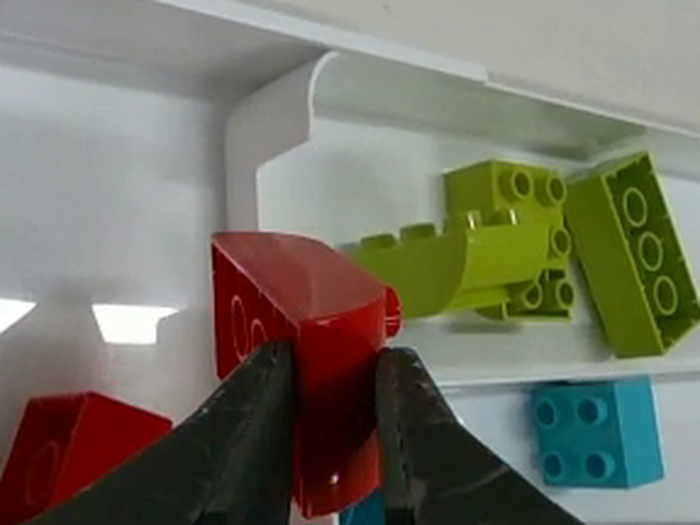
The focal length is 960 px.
Which is farther out, the surface at (481, 304) or the red brick @ (298, 335)?
Options: the red brick @ (298, 335) | the surface at (481, 304)
the surface at (481, 304)
What is the range offset of the surface at (547, 28) behind the surface at (93, 282)?
Options: 39 cm | 12 cm | 71 cm | 22 cm
12 cm
Which one's further back, the surface at (20, 179) or the surface at (571, 396)?
Options: the surface at (20, 179) | the surface at (571, 396)
the surface at (571, 396)
The surface at (574, 396) or the surface at (30, 409), which one's closer?
Options: the surface at (574, 396) | the surface at (30, 409)
the surface at (30, 409)
Not the pixel distance, the real one: how far is the surface at (571, 396) from the red brick @ (298, 335)?
Options: 11 cm | 17 cm
17 cm
Find the real distance, not the image one, between the surface at (547, 28) and the surface at (93, 282).
Options: 20 cm | 38 cm
20 cm
